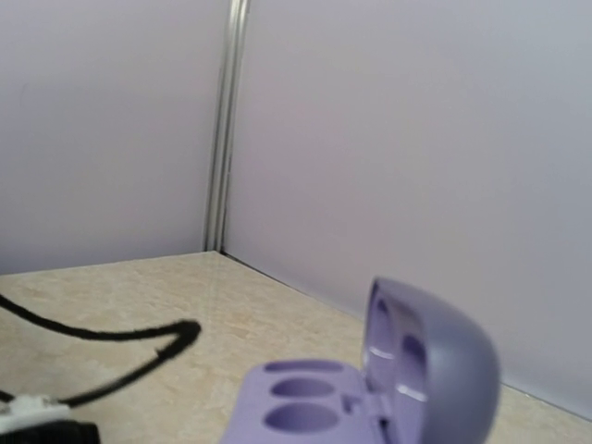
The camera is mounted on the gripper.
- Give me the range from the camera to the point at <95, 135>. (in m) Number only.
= 0.811
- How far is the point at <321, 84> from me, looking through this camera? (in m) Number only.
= 0.815
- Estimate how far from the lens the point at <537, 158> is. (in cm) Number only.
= 55.8
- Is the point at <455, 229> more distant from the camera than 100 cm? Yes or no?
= No
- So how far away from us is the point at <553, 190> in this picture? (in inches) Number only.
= 21.5
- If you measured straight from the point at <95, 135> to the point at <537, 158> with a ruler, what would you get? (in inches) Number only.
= 28.3
